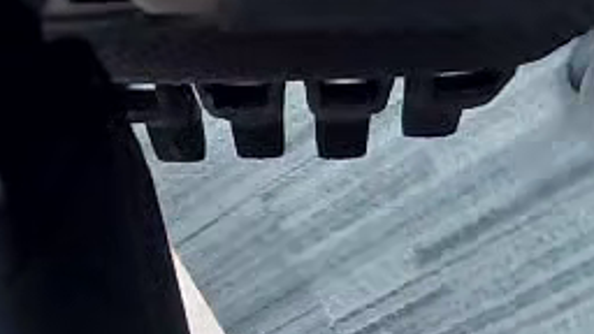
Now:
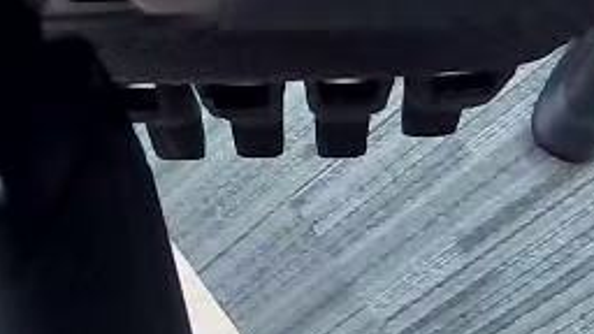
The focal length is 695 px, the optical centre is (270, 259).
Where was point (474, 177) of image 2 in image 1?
[439, 193]
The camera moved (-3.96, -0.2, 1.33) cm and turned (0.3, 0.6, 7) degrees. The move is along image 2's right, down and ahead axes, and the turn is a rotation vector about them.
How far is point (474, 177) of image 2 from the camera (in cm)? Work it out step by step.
In image 1: (439, 193)
Lens distortion: small
Corrected for the turn = (439, 193) rotated by (-0.3, -0.6, -7) degrees = (422, 177)
Disparity in x = 422 − 474 = -52 px
Pixels from centre = 422 − 270 = 152 px
Depth = (focal length × move right − pixels from centre × move ahead) / disparity = (695 × (-3.96) − 152 × 1.33) / (-52) = (-2752.2 − 202.16) / (-52) = -2954.36 / (-52) = 56.8 cm
